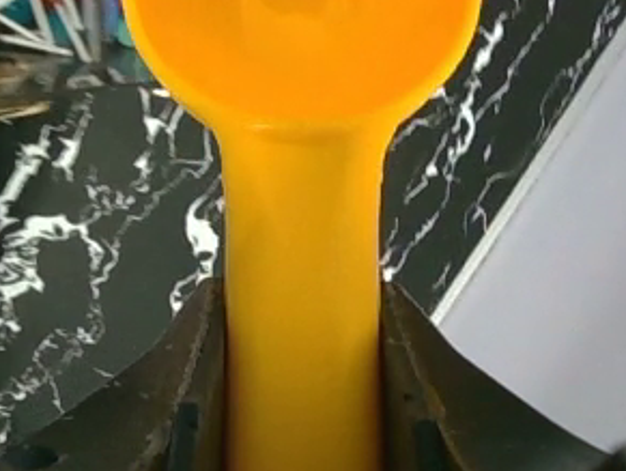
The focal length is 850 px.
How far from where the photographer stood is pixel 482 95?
0.489 meters

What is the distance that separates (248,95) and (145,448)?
4.3 cm

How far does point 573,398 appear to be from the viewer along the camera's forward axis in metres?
0.507

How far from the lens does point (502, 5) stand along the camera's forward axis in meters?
0.465

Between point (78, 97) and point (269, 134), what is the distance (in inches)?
12.30

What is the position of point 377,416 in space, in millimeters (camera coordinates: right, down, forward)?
(9, 24, 113)

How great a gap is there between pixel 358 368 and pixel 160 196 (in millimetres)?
335

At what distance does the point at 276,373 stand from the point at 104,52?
10.93 inches

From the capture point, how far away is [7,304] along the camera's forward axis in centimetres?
42.5

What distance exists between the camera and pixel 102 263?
436 millimetres

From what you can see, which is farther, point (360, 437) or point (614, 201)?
point (614, 201)

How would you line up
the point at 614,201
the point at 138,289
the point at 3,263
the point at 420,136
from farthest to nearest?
the point at 614,201, the point at 420,136, the point at 138,289, the point at 3,263

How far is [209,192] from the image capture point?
44.3 centimetres

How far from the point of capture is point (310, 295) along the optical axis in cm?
10.6

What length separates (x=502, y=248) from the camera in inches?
21.76

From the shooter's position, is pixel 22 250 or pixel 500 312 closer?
pixel 22 250

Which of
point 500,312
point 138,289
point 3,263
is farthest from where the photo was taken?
point 500,312

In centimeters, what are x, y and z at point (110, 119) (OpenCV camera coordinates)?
(-9.7, -5.6, 40.1)

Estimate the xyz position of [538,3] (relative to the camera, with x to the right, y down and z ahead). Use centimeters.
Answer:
(12.9, -13.3, 47.4)

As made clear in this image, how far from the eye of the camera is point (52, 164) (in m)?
0.400

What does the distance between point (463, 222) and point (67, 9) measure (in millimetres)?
282

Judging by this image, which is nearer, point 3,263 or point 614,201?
point 3,263

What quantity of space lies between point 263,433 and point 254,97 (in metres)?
0.043
